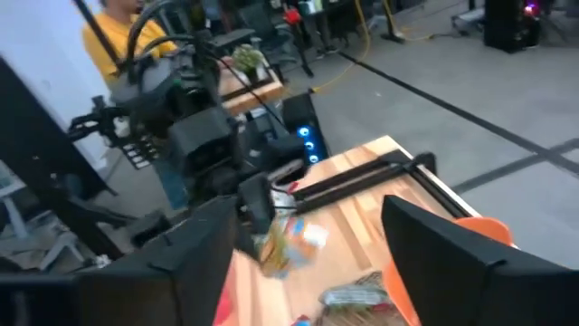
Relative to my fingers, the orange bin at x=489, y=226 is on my right.
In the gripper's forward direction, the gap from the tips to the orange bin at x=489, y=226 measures 244 millimeters.
